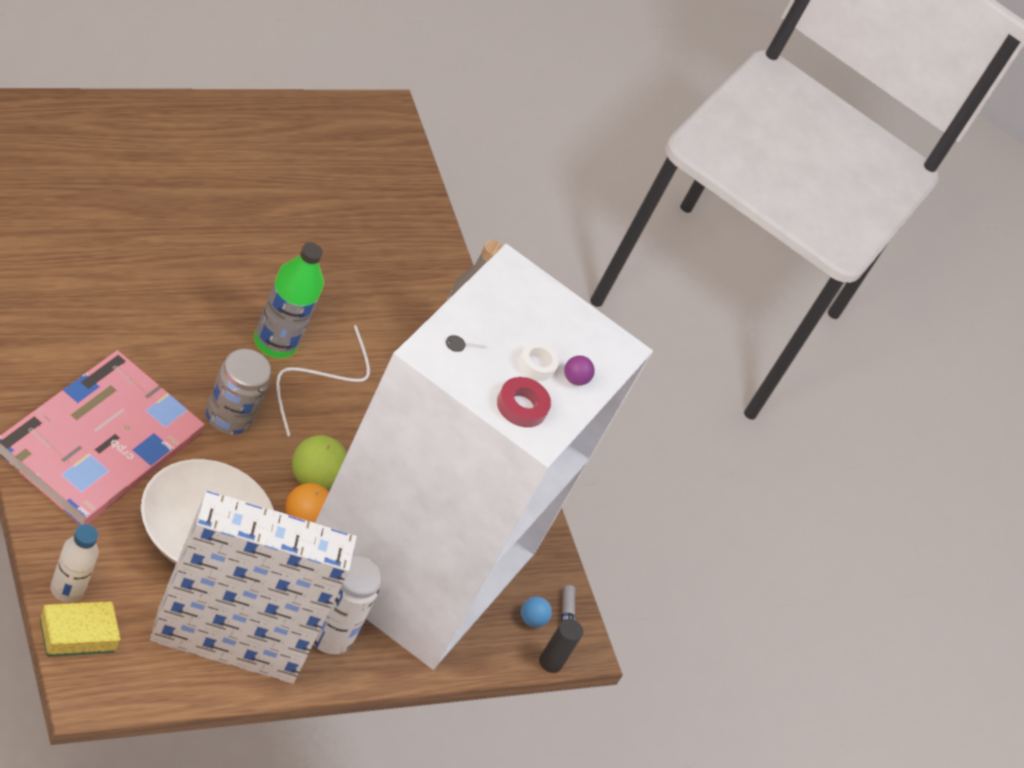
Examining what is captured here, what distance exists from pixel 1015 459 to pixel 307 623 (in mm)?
2316

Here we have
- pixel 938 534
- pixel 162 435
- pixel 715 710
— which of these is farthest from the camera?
pixel 938 534

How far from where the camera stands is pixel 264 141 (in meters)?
4.035

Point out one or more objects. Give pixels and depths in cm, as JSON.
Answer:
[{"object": "jar", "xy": [238, 391], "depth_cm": 358.0}]

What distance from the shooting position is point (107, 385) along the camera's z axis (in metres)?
3.611

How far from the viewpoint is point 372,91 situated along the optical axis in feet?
13.724

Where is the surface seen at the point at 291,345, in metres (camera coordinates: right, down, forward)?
(-0.323, -0.056, 3.758)

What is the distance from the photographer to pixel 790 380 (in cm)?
517.4

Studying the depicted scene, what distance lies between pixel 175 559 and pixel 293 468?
26.0cm

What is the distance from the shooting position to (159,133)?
3.973 m

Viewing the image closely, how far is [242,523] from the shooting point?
3.223 metres

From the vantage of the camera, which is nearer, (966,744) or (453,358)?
(453,358)

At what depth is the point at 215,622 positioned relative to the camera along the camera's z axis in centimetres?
335.2

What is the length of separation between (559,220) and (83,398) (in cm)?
183.2

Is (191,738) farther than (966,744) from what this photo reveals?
No

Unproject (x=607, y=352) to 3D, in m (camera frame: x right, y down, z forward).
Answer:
(0.124, -0.041, 3.323)

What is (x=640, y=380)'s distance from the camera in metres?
5.040

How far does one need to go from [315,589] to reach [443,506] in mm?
198
